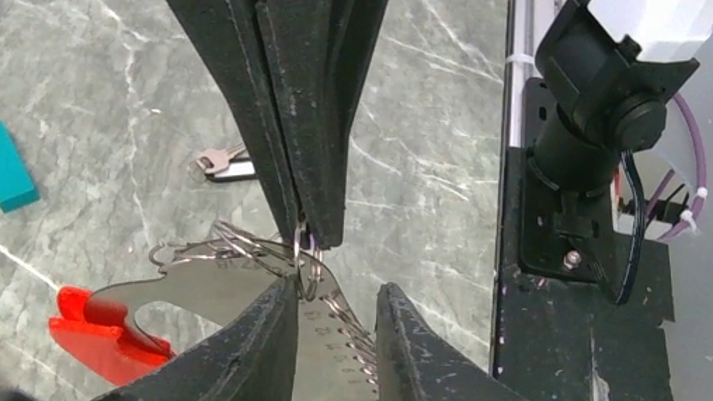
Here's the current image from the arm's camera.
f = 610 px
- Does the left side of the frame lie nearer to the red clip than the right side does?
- Yes.
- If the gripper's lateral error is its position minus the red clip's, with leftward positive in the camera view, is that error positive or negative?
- Negative.
